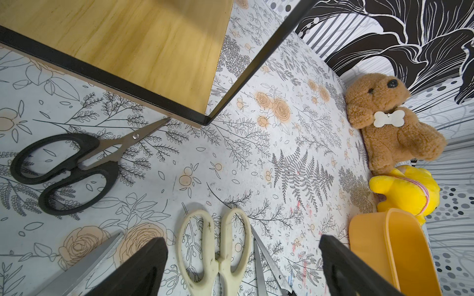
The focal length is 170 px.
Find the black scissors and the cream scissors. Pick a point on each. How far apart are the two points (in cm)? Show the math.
Black scissors: pixel (104, 167), depth ~ 14.2 cm
Cream scissors: pixel (203, 287), depth ~ 15.2 cm
Gap in the image plane ~ 13.2 cm
Depth gap = 15.2 - 14.2 = 1.0 cm
Distance = sqrt(gap in the image plane**2 + depth gap**2) = sqrt(13.2**2 + 1.0**2) = 13.2 cm
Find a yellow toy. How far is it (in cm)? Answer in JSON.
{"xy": [410, 188], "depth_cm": 33.8}
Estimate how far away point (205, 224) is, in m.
0.171
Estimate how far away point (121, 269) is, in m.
0.070
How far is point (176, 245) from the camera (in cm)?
15.9
